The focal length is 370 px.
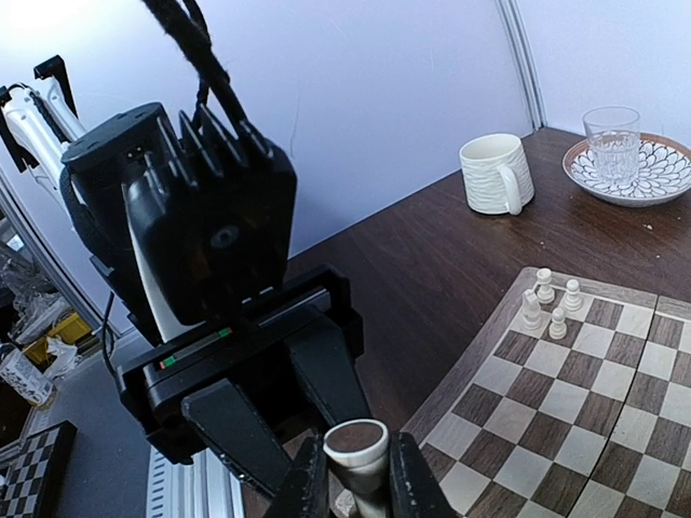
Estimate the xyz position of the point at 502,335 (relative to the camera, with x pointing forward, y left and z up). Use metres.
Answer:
(0.296, -0.132, -0.069)

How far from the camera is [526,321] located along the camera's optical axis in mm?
284

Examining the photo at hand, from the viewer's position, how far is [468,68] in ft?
2.052

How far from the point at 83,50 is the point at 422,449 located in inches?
27.83

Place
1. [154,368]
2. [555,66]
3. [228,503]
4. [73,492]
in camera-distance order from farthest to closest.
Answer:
[555,66]
[73,492]
[228,503]
[154,368]

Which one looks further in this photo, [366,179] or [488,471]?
[366,179]

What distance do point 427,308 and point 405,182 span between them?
0.348m

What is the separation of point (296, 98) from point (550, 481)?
1.979ft

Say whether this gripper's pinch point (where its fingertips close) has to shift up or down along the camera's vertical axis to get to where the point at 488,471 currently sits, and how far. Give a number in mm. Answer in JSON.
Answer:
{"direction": "down", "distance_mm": 91}

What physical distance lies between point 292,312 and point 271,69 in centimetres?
52.7

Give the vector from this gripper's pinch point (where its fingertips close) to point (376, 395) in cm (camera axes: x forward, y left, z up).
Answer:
(23.5, -2.2, -7.7)

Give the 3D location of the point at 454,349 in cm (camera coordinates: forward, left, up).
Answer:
(33.6, -9.9, -9.0)

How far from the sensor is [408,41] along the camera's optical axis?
57.6cm

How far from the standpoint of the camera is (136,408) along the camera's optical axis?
4.19 inches

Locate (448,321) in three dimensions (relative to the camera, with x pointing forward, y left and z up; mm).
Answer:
(367, -101, -67)

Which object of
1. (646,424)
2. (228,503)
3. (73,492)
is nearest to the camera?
(646,424)

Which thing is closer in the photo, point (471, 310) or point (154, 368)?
point (154, 368)

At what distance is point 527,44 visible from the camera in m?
0.604

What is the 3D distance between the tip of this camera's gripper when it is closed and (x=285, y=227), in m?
0.065

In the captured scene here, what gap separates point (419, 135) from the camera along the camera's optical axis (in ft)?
2.145

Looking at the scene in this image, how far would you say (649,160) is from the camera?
1.344ft

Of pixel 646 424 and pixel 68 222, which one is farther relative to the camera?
pixel 68 222

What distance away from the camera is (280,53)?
0.528 meters

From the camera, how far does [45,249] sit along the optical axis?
52.2 cm

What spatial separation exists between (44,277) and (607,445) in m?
1.071

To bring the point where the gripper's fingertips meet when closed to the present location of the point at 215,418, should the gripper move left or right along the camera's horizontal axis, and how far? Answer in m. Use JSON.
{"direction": "left", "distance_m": 0.043}

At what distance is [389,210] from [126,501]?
578 mm
